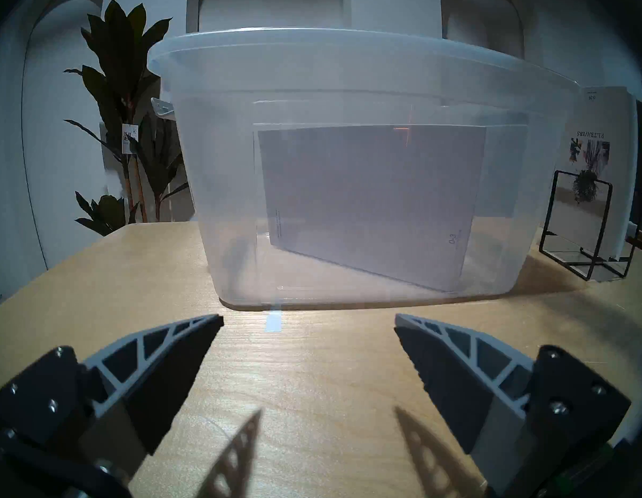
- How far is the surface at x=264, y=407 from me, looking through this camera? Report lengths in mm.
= 155
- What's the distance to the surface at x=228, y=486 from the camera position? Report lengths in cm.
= 10.8
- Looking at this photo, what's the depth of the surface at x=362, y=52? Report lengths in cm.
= 15.8
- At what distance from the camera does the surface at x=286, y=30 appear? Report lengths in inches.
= 5.8
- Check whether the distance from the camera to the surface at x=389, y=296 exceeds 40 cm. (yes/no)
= No
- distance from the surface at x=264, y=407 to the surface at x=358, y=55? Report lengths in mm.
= 236
